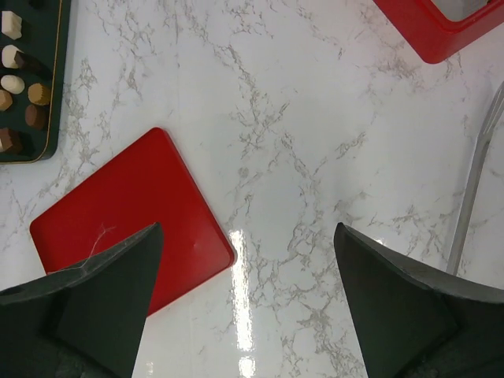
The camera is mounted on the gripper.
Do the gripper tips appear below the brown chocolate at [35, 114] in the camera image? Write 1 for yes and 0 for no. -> 1
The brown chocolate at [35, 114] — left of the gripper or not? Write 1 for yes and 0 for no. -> 1
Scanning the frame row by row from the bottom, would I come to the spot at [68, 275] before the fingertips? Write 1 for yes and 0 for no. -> 1
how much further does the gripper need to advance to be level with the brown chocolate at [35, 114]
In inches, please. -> 11.5
